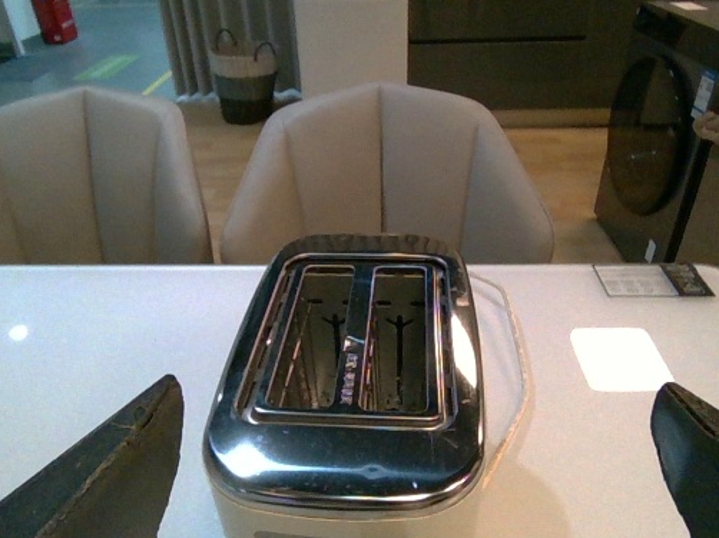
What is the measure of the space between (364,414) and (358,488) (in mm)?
44

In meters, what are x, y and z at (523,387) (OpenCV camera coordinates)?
(0.167, 0.120, 0.575)

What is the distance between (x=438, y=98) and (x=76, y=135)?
61.2 centimetres

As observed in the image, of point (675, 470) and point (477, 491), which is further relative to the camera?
point (477, 491)

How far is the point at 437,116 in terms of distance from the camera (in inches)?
35.35

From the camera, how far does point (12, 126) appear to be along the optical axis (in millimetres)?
952

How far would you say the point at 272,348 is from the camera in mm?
359

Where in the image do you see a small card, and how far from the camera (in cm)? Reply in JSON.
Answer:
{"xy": [652, 281], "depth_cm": 72.8}

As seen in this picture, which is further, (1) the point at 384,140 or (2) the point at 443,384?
(1) the point at 384,140

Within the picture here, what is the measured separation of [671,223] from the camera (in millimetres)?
1802

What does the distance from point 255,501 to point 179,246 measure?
27.10 inches

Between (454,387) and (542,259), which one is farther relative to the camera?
(542,259)

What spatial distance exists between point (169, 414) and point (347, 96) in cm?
86.6

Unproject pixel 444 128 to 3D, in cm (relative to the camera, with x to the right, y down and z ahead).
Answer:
(13.5, -22.2, 89.7)

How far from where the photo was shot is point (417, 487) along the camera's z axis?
0.886 feet

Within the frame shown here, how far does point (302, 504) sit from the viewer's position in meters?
0.270

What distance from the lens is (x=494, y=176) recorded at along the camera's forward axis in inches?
34.36

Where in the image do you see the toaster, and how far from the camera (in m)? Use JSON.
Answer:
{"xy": [348, 422], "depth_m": 0.300}

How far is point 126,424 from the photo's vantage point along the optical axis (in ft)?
0.277
